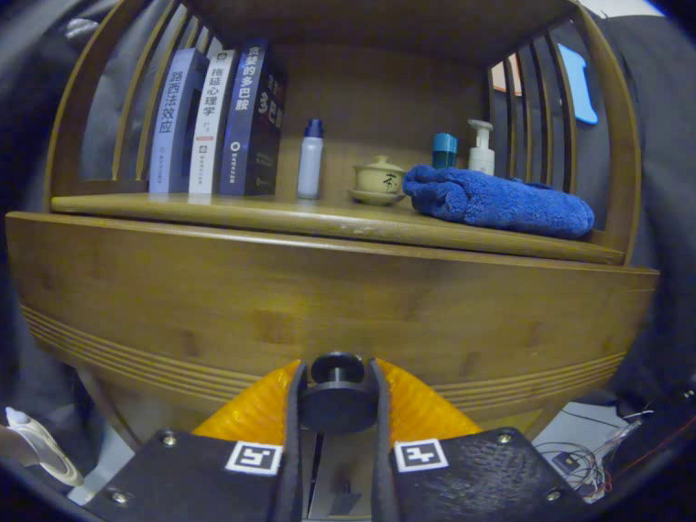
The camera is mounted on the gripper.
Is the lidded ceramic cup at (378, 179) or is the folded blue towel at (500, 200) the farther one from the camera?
lidded ceramic cup
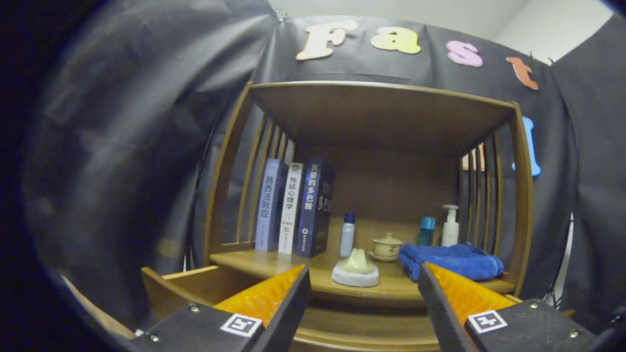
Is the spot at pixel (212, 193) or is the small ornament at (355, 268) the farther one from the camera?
spot at pixel (212, 193)
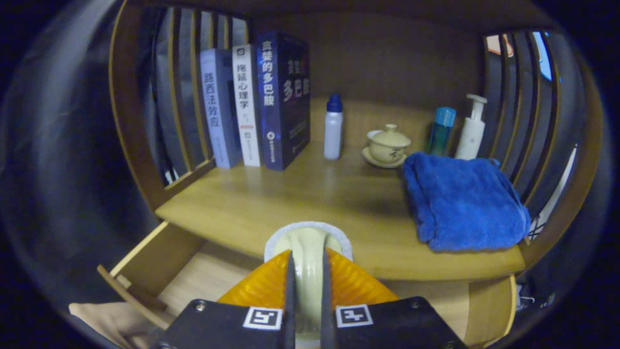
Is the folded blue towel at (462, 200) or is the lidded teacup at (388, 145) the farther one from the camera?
lidded teacup
